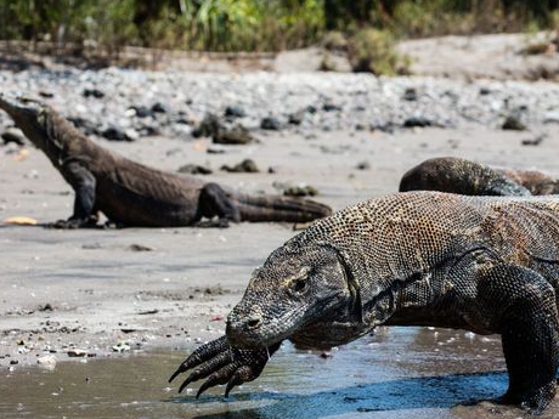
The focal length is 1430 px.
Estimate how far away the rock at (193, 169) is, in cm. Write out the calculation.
Edges: (179, 167), (213, 171)
Real size ≈ 37.0 cm
Apparent size = sqrt((213 - 179)^2 + (171 - 167)^2) = 34 px
Distance from the camera = focal length * real size / apparent size = 1430 * 37.0 / 34 = 1556.2 cm
